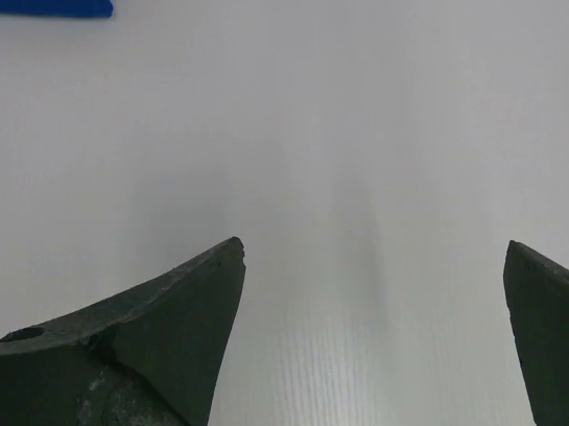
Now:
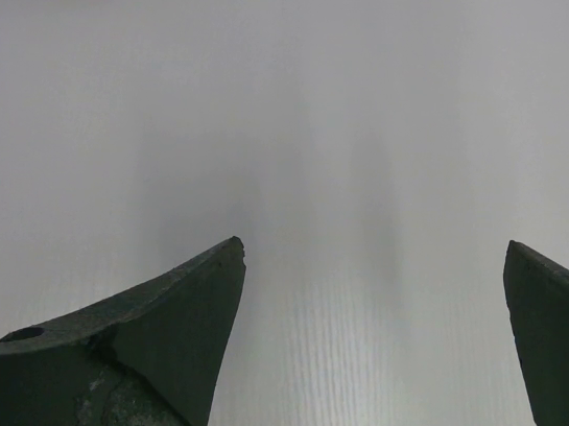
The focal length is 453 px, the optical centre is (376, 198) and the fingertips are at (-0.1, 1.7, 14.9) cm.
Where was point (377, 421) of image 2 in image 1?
out of view
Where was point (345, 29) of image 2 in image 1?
[317, 67]
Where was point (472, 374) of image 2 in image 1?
[450, 385]
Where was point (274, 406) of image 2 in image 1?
[259, 424]
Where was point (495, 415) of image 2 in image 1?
[473, 425]
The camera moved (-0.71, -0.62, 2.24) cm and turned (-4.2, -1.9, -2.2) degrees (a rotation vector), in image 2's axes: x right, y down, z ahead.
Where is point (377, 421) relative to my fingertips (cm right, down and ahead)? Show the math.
Match in image 1: out of view, so can't triangulate
Depth by eye ≈ 27.1 cm
Right of the camera ≈ 0.0 cm
Down from the camera ≈ 13.5 cm
Offset = (right, down, depth) - fingertips = (0.0, 13.5, 27.1) - (-0.1, 1.7, 14.9) = (0.1, 11.8, 12.2) cm
Between the fingers? no
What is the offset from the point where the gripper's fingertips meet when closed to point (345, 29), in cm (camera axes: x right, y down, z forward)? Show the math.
Match in image 1: (317, 67)
Lens distortion: small
Corrected for the turn = (317, 67) rotated by (4.2, 1.9, 2.2) degrees = (337, 29)
Shift in x = 337 - 345 = -8 px, too small to triangulate
Depth by eye ≈ 32.5 cm
Right of the camera = (x - centre x) · depth / focal length = (345 - 376) · 32.5 / 453 = -2.2 cm
Down from the camera = (y - centre y) · depth / focal length = (29 - 198) · 32.5 / 453 = -12.1 cm
Offset = (right, down, depth) - fingertips = (-2.2, -12.1, 32.5) - (-0.1, 1.7, 14.9) = (-2.1, -13.8, 17.6) cm
Between the fingers? no
